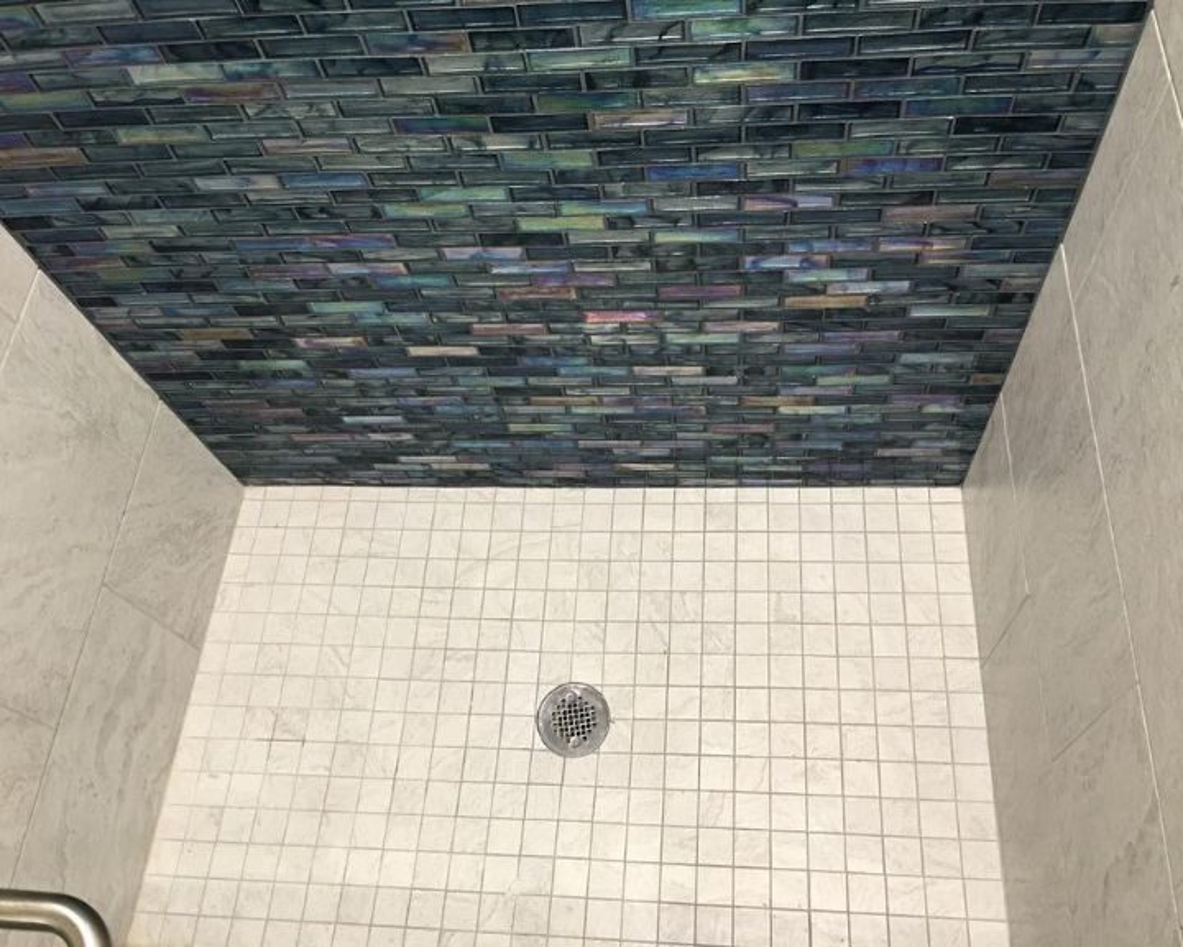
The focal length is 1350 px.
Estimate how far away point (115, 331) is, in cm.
171.5
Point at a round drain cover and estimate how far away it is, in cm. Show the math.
Location: (574, 720)
Edge pixels: (554, 752), (592, 688)
Apparent size = sqrt((592 - 554)**2 + (752 - 688)**2) = 74 px
Real size ~ 10.2 cm
Distance = focal length * real size / apparent size = 1350 * 10.2 / 74 = 186.1 cm
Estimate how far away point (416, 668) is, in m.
1.919
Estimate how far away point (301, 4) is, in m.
1.288
